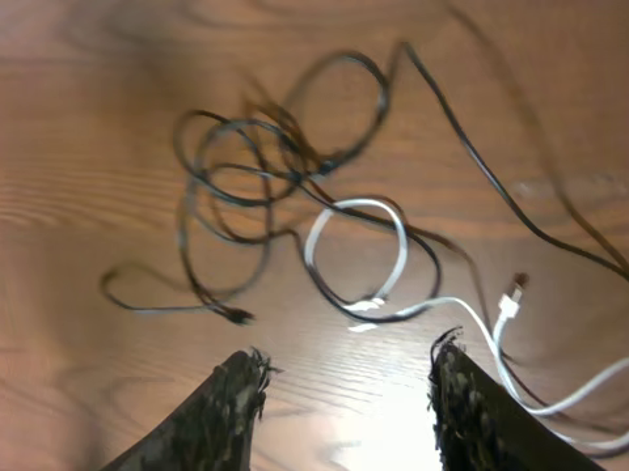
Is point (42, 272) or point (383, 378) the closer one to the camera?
point (383, 378)

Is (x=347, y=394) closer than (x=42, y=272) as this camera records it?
Yes

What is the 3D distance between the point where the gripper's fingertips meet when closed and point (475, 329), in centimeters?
30.3

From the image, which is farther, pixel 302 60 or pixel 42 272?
pixel 42 272

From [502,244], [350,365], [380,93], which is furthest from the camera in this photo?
[350,365]

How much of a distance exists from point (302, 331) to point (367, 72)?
0.854ft

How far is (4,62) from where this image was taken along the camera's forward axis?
0.613 meters

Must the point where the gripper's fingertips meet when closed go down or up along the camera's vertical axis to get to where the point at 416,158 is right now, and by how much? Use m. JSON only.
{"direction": "up", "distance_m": 0.103}

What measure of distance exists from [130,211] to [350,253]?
28.7cm

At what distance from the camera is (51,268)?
23.40 inches

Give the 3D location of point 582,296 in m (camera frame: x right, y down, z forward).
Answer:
(0.213, 0.048, 0.325)

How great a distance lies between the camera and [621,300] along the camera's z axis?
314 mm

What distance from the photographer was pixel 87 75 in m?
0.545

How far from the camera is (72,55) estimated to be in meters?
0.555

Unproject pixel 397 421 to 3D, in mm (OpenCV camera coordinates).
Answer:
(79, 176, 396)

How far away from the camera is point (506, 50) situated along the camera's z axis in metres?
0.338

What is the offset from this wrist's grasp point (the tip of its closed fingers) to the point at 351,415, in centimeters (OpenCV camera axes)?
(3.2, 14.3, 32.2)

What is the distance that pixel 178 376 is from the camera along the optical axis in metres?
0.509

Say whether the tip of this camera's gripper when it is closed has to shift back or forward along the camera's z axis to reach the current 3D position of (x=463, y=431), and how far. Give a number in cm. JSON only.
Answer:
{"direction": "back", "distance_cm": 2.1}

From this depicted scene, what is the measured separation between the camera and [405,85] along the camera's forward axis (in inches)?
14.79

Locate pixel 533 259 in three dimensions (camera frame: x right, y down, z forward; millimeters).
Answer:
(181, 20, 339)

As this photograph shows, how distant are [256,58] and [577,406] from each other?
435 mm

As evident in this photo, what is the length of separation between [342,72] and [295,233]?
0.532 feet

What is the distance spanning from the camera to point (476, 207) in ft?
1.167

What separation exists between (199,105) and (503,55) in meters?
0.312

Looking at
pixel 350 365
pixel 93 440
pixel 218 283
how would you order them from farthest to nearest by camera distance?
pixel 93 440 → pixel 218 283 → pixel 350 365

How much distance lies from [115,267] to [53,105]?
0.776ft
